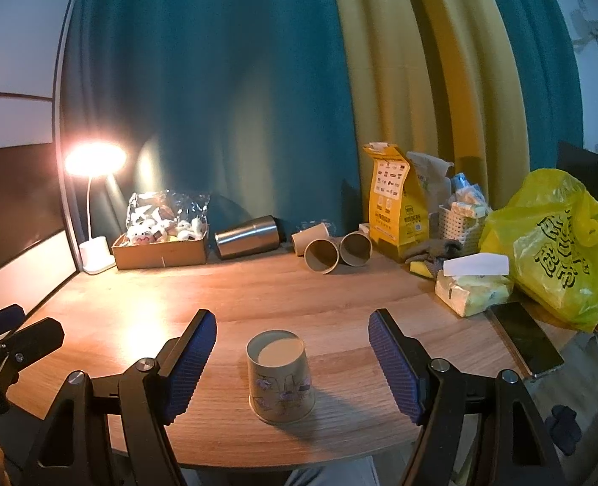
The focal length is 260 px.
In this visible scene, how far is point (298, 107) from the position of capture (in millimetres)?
618

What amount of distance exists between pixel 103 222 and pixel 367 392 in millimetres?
763

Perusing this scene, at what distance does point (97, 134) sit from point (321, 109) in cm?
62.4

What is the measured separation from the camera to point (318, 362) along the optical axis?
1.002 ft

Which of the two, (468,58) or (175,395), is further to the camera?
(468,58)

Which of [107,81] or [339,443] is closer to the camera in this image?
[339,443]

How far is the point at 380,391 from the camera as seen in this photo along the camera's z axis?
251 mm

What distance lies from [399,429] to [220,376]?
21.6 centimetres

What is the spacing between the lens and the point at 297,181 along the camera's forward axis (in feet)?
2.262

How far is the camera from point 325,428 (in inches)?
8.38

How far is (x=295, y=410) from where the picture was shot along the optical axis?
219 millimetres

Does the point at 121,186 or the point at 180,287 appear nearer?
the point at 180,287

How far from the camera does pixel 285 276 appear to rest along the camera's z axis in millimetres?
539

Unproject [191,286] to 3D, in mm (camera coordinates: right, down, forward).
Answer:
(-222, 89, 503)

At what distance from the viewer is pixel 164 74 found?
516 mm

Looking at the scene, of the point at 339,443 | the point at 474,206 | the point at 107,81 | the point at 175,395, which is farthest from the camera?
the point at 107,81

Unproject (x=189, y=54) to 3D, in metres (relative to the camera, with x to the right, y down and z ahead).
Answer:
(-0.283, -0.496, 0.513)

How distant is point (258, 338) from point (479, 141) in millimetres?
709

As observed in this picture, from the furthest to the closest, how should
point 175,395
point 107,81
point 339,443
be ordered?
point 107,81, point 339,443, point 175,395

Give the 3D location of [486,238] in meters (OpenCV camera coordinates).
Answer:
(0.330, -0.008, 0.375)

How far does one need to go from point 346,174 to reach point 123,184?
628 mm

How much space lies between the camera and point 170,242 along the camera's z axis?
22.42 inches

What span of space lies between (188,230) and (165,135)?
10.30 inches
